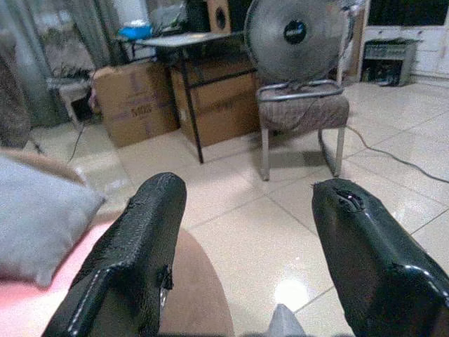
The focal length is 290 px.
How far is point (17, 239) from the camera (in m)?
0.460
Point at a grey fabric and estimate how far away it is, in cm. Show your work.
Location: (47, 210)
Endpoints: (14, 278), (53, 175)
Apparent size = √((53 - 14)² + (278 - 175)²) = 110 px
Real size ≈ 20.6 cm
Depth = focal length × real size / apparent size = 290 × 20.6 / 110 = 54.3 cm
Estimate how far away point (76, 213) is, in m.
0.559
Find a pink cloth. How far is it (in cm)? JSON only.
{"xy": [29, 307], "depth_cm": 42.3}
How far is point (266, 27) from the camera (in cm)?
125.3
